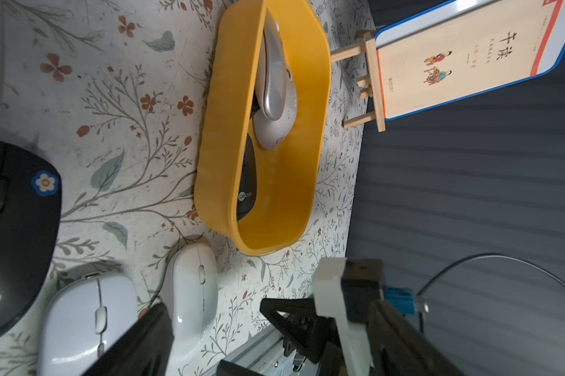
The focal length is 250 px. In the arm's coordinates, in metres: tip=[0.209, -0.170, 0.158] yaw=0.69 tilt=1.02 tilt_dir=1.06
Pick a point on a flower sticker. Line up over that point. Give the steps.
Flower sticker: pixel (45, 182)
Where the gripper would land: (97, 234)
Gap right in the image ≈ -0.029 m
Gap up in the image ≈ 0.042 m
Image right, in the arm's axes = (cos(yaw), sin(yaw)) = (cos(0.69), sin(0.69)) = (0.771, 0.637)
Image up, in the arm's axes = (-sin(yaw), cos(yaw)) = (-0.637, 0.771)
Move = gap right × image right + gap up × image up = -0.029 × (0.771, 0.637) + 0.042 × (-0.637, 0.771) = (-0.049, 0.014) m
New position = tip + move = (0.209, -0.170) + (-0.049, 0.014) = (0.160, -0.156) m
Distance to move = √((-0.049)² + 0.014²) = 0.051 m
Lined up already (within 0.02 m)? 0.051 ≥ 0.02, so no
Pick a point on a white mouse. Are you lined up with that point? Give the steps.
White mouse: pixel (91, 311)
Where the gripper would land: (97, 234)
Gap right in the image ≈ -0.016 m
Gap up in the image ≈ -0.038 m
Image right, in the arm's axes = (cos(yaw), sin(yaw)) = (cos(0.69), sin(0.69)) = (0.771, 0.637)
Image up, in the arm's axes = (-sin(yaw), cos(yaw)) = (-0.637, 0.771)
Move = gap right × image right + gap up × image up = -0.016 × (0.771, 0.637) + (-0.038) × (-0.637, 0.771) = (0.012, -0.039) m
New position = tip + move = (0.209, -0.170) + (0.012, -0.039) = (0.221, -0.209) m
Distance to move = √(0.012² + (-0.039)²) = 0.041 m
Lined up (within 0.02 m)? 0.041 ≥ 0.02, so no
